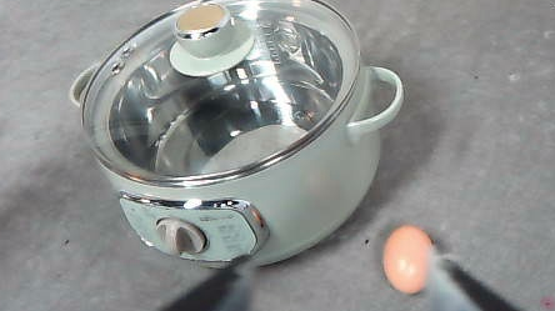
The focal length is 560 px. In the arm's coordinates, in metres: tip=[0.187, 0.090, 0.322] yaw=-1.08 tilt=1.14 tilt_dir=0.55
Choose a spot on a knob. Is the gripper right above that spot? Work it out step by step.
Knob: at (183, 237)
Where the gripper would land: below the picture
Error right in the picture ≈ -0.153 m
Error up in the picture ≈ 0.178 m
Picture right, in the arm's axes = (cos(yaw), sin(yaw)) = (cos(-1.08), sin(-1.08)) = (0.471, -0.882)
Picture up, in the arm's axes = (-sin(yaw), cos(yaw)) = (0.882, 0.471)
Move = error right * picture right + error up * picture up = -0.153 * (0.471, -0.882) + 0.178 * (0.882, 0.471) = (0.085, 0.219) m
Target = tip + move = (0.187, 0.090) + (0.085, 0.219) = (0.272, 0.309) m
Length of the move = sqrt(0.085^2 + 0.219^2) = 0.235 m
Lined up (within 0.02 m)? 0.235 >= 0.02, so no
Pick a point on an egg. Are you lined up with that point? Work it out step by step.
Egg: at (408, 247)
Where the gripper would land: below the picture
Error right in the picture ≈ 0.015 m
Error up in the picture ≈ 0.188 m
Picture right, in the arm's axes = (cos(yaw), sin(yaw)) = (cos(-1.08), sin(-1.08)) = (0.471, -0.882)
Picture up, in the arm's axes = (-sin(yaw), cos(yaw)) = (0.882, 0.471)
Move = error right * picture right + error up * picture up = 0.015 * (0.471, -0.882) + 0.188 * (0.882, 0.471) = (0.173, 0.075) m
Target = tip + move = (0.187, 0.090) + (0.173, 0.075) = (0.360, 0.165) m
Length of the move = sqrt(0.173^2 + 0.075^2) = 0.189 m
Lined up (within 0.02 m)? 0.189 >= 0.02, so no
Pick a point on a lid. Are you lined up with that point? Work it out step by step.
Lid: at (230, 81)
Where the gripper would land: below the picture
Error right in the picture ≈ -0.144 m
Error up in the picture ≈ 0.361 m
Picture right, in the arm's axes = (cos(yaw), sin(yaw)) = (cos(-1.08), sin(-1.08)) = (0.471, -0.882)
Picture up, in the arm's axes = (-sin(yaw), cos(yaw)) = (0.882, 0.471)
Move = error right * picture right + error up * picture up = -0.144 * (0.471, -0.882) + 0.361 * (0.882, 0.471) = (0.251, 0.297) m
Target = tip + move = (0.187, 0.090) + (0.251, 0.297) = (0.438, 0.387) m
Length of the move = sqrt(0.251^2 + 0.297^2) = 0.389 m
Lined up (within 0.02 m)? 0.389 >= 0.02, so no
